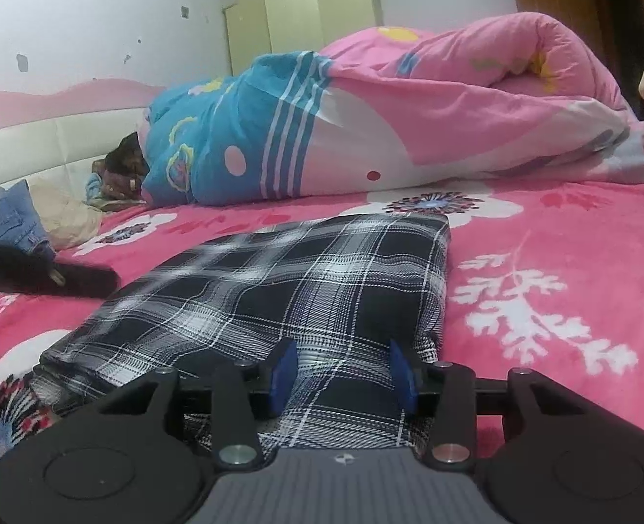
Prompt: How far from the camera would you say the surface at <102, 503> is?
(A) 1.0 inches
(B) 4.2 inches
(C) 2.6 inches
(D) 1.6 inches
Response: (D)

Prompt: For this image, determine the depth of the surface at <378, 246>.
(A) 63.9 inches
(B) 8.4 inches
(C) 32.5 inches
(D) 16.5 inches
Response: (B)

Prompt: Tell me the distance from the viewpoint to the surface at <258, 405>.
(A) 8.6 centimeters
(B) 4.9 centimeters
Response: (A)

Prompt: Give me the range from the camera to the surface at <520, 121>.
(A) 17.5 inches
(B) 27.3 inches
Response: (A)

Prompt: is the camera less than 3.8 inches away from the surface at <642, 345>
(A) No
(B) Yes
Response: (A)

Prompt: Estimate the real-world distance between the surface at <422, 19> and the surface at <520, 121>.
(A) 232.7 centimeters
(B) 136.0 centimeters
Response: (A)

